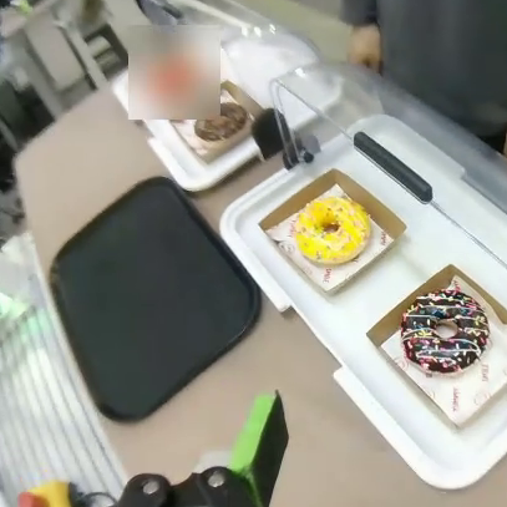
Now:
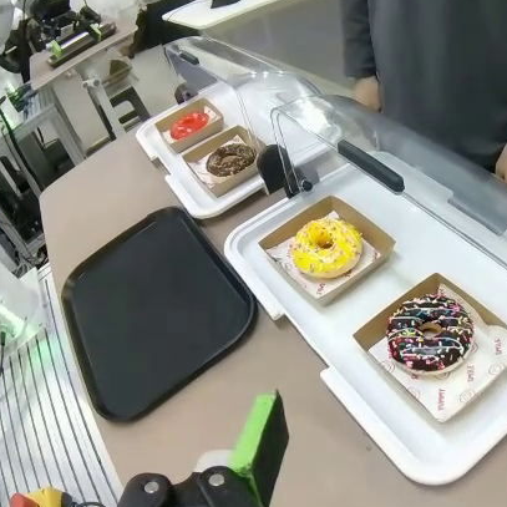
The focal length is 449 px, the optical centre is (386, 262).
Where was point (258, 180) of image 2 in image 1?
[252, 144]
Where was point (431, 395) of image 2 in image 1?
[446, 395]
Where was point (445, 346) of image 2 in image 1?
[462, 349]
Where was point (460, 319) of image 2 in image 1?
[477, 319]
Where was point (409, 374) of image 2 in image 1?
[423, 373]
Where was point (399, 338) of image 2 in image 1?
[414, 338]
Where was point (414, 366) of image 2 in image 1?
[430, 368]
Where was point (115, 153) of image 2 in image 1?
[93, 111]
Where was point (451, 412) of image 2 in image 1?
[466, 415]
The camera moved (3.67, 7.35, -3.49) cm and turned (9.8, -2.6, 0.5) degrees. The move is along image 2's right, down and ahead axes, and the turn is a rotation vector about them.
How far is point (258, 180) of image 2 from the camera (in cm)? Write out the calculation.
Same point in image 1: (252, 144)
Lens distortion: too large to triangulate
Estimated depth ≈ 70.8 cm
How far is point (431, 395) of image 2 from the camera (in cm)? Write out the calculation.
Same point in image 1: (446, 395)
Lens distortion: too large to triangulate
Estimated depth ≈ 44.5 cm
